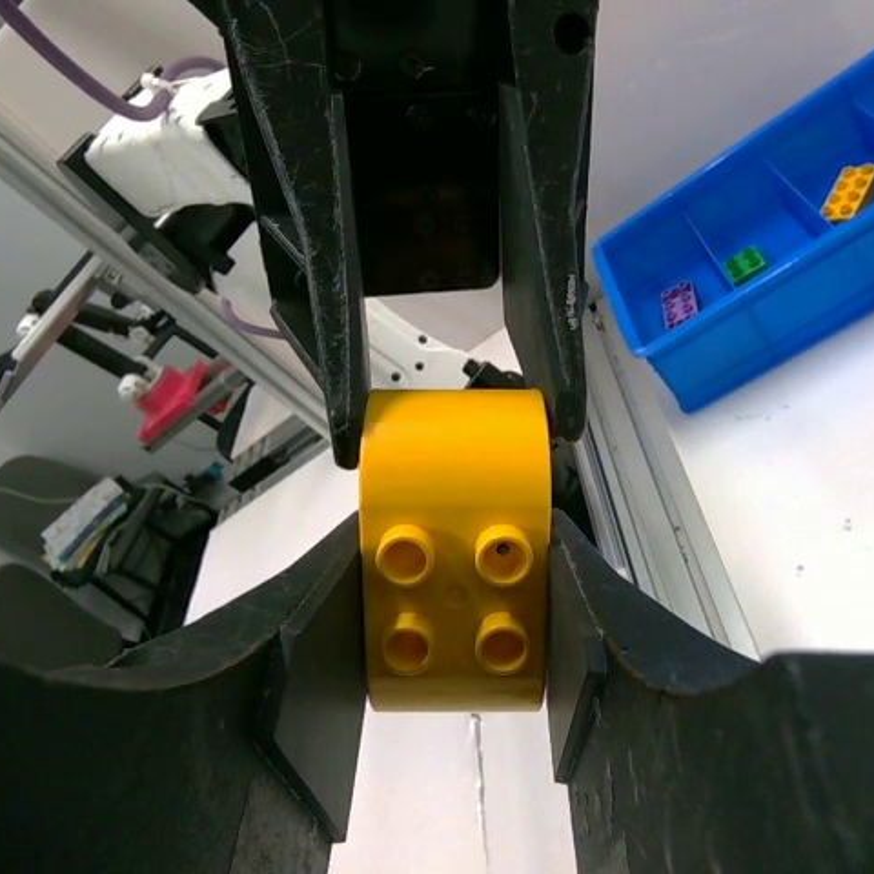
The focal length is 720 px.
Suppose a bug flipped the camera feed horizontally. Would the purple brick located at (680, 301) then show up to the right or left of the yellow-orange lego located at (454, 468)?
left
If the yellow-orange lego located at (454, 468) were shoved straight away from the purple brick located at (680, 301), which way would it slide in the camera's view, right or left?
left
At a constant speed, which of the purple brick located at (680, 301) or the yellow-orange lego located at (454, 468) would the camera reach later if heading straight for it?
the purple brick
